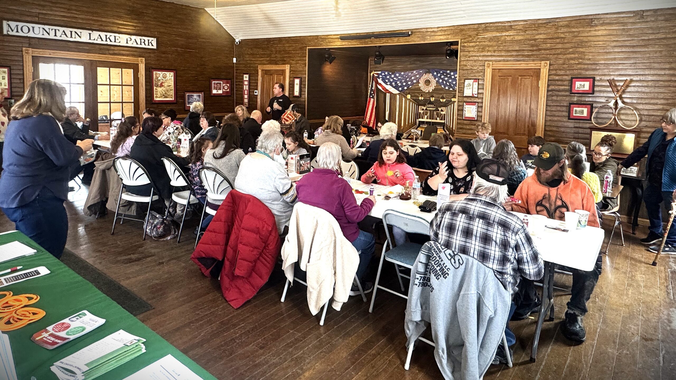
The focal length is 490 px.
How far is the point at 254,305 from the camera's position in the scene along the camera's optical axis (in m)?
3.80

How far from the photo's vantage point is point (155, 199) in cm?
542

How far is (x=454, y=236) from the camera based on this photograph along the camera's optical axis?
2.70 m

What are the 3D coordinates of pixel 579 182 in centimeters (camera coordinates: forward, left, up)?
(352, -174, 5)

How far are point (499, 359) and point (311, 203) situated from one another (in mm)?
1605

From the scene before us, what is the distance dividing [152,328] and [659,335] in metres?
3.55

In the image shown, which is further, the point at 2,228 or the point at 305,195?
the point at 2,228

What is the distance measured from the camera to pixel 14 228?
18.2 ft

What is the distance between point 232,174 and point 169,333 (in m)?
1.83

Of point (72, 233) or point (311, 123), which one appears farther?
point (311, 123)

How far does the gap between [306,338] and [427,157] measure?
3.25m

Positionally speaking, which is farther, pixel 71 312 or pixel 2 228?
pixel 2 228

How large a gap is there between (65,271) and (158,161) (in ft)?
10.3

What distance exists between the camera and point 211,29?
38.1ft

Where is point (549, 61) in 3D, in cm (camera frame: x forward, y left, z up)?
(803, -347, 211)

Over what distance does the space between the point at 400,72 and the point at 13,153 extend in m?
10.9

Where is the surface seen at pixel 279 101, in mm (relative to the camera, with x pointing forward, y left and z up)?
(10875, 1297, 1974)

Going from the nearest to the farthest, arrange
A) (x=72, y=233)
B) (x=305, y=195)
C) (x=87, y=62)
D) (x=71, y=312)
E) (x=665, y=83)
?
(x=71, y=312) → (x=305, y=195) → (x=72, y=233) → (x=665, y=83) → (x=87, y=62)

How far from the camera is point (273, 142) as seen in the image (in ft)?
14.0

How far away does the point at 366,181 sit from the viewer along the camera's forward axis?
4.99 metres

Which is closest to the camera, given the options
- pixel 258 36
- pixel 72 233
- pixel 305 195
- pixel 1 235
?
pixel 1 235

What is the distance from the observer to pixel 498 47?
8516 millimetres

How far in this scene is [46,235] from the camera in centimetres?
317
